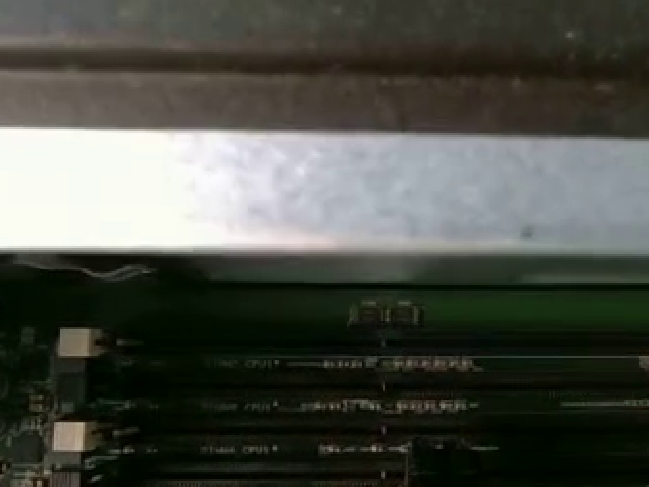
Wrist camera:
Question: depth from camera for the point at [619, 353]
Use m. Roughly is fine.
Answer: 0.18 m

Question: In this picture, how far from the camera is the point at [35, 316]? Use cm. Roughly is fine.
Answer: 20 cm

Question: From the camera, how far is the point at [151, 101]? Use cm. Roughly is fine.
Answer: 4 cm

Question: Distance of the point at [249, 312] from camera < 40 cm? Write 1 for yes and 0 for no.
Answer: 1

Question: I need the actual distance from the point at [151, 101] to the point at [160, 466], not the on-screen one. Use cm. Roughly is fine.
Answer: 16 cm

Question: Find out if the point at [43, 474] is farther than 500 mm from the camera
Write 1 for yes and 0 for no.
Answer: 0

